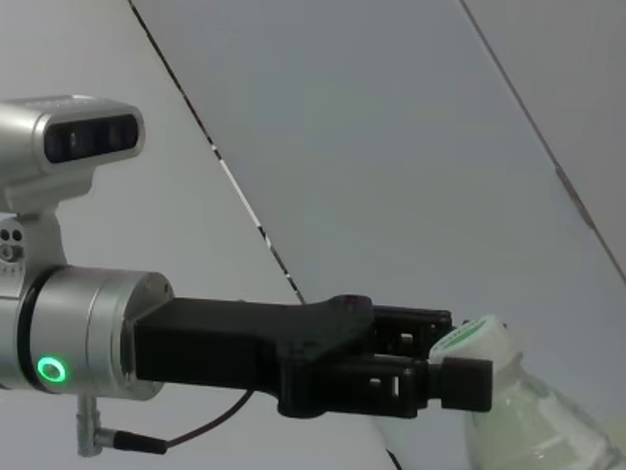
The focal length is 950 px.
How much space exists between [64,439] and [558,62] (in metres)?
0.534

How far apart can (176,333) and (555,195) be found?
0.365 metres

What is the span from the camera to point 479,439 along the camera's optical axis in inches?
15.07

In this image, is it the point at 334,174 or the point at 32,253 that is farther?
the point at 334,174

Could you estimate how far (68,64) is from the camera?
95.3cm

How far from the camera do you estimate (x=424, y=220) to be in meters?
0.785

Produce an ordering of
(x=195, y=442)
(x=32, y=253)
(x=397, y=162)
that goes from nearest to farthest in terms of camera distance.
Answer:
1. (x=32, y=253)
2. (x=397, y=162)
3. (x=195, y=442)

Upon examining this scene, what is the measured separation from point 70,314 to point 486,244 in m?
0.420

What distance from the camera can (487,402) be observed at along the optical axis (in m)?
0.366

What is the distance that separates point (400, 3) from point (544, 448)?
1.365ft

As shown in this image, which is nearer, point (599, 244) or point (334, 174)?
point (599, 244)

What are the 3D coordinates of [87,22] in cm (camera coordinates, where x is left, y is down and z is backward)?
(22.7, -21.4, -97.4)

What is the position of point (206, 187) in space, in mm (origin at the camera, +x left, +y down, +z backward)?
(109, -49, -981)

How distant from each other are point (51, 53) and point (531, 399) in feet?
2.321

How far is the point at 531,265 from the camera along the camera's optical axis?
2.332 ft

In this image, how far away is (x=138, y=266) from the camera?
92.6 cm

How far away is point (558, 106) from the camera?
0.629 metres

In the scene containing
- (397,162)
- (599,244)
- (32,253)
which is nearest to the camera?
(32,253)

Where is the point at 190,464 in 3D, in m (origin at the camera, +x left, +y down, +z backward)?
(0.115, 0.215, -0.895)

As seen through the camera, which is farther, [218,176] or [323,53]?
[218,176]

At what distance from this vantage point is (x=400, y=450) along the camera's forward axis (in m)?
0.971

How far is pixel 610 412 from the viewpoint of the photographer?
713mm

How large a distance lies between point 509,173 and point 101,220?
418mm
